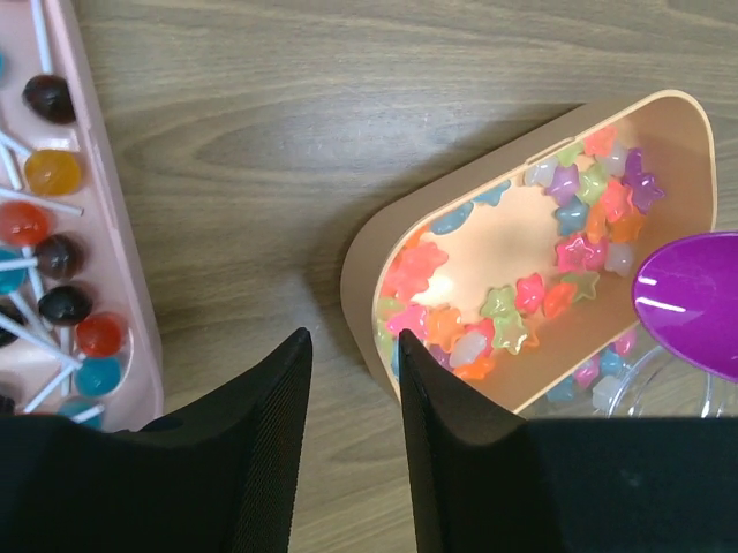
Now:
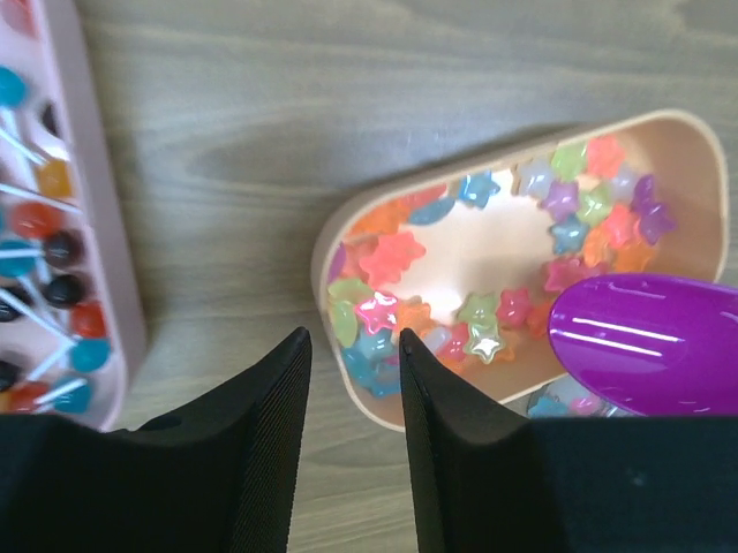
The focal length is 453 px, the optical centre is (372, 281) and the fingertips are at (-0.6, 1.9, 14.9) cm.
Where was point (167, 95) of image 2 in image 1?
[168, 72]
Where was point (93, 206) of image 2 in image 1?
[112, 203]
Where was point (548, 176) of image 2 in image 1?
[551, 165]
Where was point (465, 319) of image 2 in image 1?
[488, 314]
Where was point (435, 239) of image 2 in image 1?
[455, 242]
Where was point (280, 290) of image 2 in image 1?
[300, 285]
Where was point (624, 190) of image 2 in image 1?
[616, 165]
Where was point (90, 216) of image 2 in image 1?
[110, 214]
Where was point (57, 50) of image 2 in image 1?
[65, 19]
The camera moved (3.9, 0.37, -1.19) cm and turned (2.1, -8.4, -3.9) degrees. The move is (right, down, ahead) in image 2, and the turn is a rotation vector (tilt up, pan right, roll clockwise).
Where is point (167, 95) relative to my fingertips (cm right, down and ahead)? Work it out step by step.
Same point in image 1: (168, 72)
Lens distortion: small
Corrected for the turn = (168, 72) rotated by (-2.1, 8.4, 3.9) degrees = (259, 91)
Parallax in x = 259 - 167 = 92 px
Pixels from centre = 259 - 372 = -113 px
Depth = (focal length * move right - pixels from centre * move ahead) / parallax = (453 * 3.9 - (-113) * (-1.19)) / 92 = (1766.7 - 134.47) / 92 = 1632.23 / 92 = 17.7 cm
Right of the camera = (x - centre x) * depth / focal length = (167 - 372) * 17.7 / 453 = -8.0 cm
Down from the camera = (y - centre y) * depth / focal length = (95 - 281) * 17.7 / 453 = -7.3 cm
Offset = (right, down, depth) - fingertips = (-8.0, -7.3, 17.7) - (-0.6, 1.9, 14.9) = (-7.4, -9.2, 2.8) cm
Between the fingers? no
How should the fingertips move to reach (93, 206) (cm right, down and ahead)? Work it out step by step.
Same point in image 1: (112, 203)
Lens distortion: small
Corrected for the turn = (112, 203) rotated by (-2.1, 8.4, 3.9) degrees = (200, 211)
Parallax in x = 200 - 93 = 107 px
Pixels from centre = 200 - 372 = -172 px
Depth = (focal length * move right - pixels from centre * move ahead) / parallax = (453 * 3.9 - (-172) * (-1.19)) / 107 = (1766.7 - 204.68) / 107 = 1562.02 / 107 = 14.6 cm
Right of the camera = (x - centre x) * depth / focal length = (93 - 372) * 14.6 / 453 = -9.0 cm
Down from the camera = (y - centre y) * depth / focal length = (206 - 281) * 14.6 / 453 = -2.4 cm
Offset = (right, down, depth) - fingertips = (-9.0, -2.4, 14.6) - (-0.6, 1.9, 14.9) = (-8.4, -4.3, -0.3) cm
Between the fingers? no
